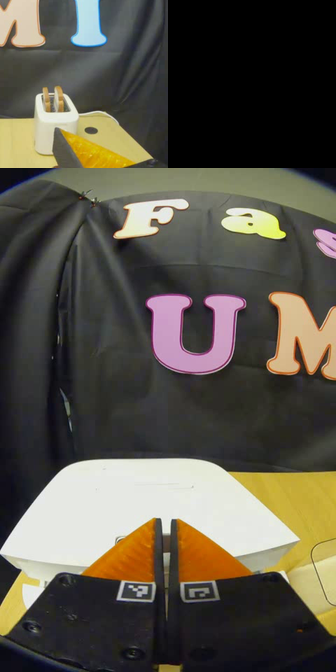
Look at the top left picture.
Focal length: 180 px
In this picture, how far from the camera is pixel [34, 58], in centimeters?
76 cm

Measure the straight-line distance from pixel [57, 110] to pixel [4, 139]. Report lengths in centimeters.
24 cm

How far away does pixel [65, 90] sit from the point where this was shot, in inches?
33 in

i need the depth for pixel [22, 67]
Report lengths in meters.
0.76 m

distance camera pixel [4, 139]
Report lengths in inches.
23 in

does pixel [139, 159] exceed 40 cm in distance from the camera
Yes

